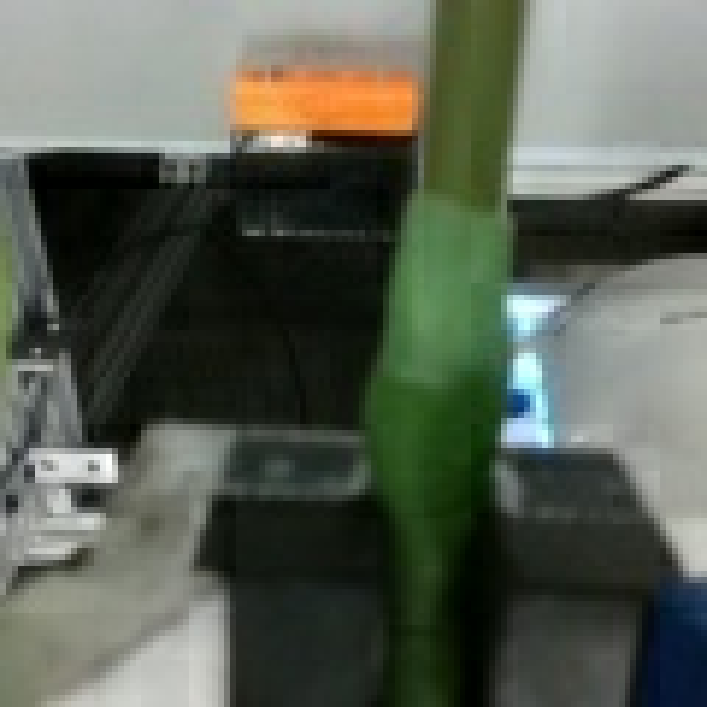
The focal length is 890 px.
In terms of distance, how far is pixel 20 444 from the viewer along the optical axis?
0.51 m

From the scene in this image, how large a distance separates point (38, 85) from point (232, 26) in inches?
2.65

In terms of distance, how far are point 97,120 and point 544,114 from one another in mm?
146

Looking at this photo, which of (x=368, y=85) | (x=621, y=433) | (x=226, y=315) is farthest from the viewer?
(x=226, y=315)

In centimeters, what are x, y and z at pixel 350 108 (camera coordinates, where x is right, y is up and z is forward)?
(-1.0, 8.5, 27.9)

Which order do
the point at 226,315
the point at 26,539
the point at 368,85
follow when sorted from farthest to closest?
1. the point at 226,315
2. the point at 26,539
3. the point at 368,85

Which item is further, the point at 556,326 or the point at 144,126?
the point at 556,326

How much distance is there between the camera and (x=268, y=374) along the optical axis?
4.520 ft

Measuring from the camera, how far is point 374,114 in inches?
10.98

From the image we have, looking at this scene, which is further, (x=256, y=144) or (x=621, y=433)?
(x=621, y=433)

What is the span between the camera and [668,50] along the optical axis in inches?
10.69

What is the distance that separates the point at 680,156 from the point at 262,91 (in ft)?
0.44

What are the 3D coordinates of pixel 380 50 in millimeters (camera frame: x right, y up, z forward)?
(-1, 103, 279)

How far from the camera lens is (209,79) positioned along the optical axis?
29.1cm

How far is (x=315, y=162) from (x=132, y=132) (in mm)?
63

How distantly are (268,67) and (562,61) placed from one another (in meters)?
0.09

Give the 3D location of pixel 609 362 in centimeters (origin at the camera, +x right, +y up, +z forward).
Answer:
(10.1, 0.8, 39.7)

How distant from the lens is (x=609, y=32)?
0.885 ft

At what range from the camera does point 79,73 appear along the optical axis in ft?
0.96

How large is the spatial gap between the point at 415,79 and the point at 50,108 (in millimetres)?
121

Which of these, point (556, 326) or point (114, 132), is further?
point (556, 326)

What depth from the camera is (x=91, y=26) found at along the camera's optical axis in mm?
283

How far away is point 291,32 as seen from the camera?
0.28 metres
